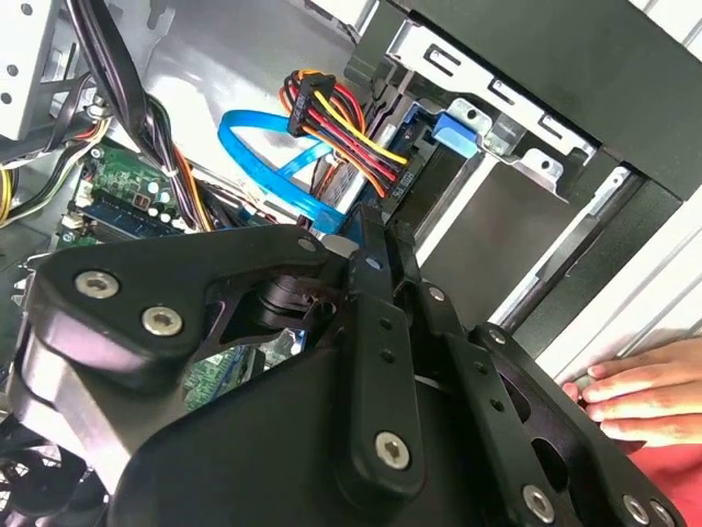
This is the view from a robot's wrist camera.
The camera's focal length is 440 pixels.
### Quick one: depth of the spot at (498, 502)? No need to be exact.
around 0.07 m

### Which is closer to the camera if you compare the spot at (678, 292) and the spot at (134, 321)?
the spot at (134, 321)

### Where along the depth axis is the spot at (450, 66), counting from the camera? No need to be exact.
around 0.14 m

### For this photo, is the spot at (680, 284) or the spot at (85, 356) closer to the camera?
the spot at (85, 356)

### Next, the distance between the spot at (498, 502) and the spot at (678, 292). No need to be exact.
around 0.42 m

